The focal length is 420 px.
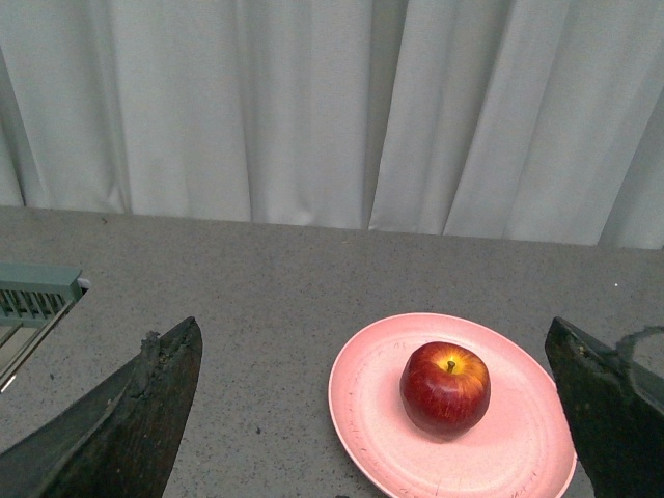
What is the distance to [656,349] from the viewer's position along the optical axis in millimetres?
507

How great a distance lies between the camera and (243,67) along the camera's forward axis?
1.942 feet

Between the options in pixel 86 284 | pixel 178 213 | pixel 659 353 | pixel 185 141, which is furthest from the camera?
pixel 178 213

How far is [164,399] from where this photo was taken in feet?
0.26

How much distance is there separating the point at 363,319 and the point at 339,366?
0.11 meters

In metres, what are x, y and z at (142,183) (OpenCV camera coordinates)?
(-0.320, -0.122, 0.698)

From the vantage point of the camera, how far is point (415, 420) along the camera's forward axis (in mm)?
367

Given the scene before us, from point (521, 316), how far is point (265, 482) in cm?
38.4

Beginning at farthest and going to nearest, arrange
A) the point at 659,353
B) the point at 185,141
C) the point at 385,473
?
1. the point at 185,141
2. the point at 659,353
3. the point at 385,473

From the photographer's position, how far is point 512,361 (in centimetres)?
45.0

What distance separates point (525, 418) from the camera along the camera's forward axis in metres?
0.40

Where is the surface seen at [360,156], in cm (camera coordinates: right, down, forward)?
(4.5, -15.4, 64.5)

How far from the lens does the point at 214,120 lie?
628 mm

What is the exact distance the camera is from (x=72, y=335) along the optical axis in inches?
18.85

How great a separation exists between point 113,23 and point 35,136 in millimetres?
231

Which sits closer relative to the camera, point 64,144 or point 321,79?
point 321,79

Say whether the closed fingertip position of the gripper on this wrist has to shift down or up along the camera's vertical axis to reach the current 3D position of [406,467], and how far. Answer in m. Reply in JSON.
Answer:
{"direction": "down", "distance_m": 0.166}

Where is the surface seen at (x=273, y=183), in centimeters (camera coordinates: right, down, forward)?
(-9.6, -11.9, 68.7)

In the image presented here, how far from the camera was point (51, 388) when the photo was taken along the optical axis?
41.5cm

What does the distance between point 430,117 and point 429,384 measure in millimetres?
403

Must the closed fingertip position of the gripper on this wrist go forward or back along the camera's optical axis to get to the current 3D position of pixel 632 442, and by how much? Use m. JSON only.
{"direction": "back", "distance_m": 0.028}

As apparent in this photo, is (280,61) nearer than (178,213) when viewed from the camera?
Yes

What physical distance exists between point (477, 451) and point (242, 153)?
520 millimetres

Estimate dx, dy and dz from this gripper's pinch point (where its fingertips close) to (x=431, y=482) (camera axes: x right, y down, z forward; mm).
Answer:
(74, 174, 245)

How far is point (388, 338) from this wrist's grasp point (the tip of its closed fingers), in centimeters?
38.4

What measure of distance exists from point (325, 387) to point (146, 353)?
1.216 feet
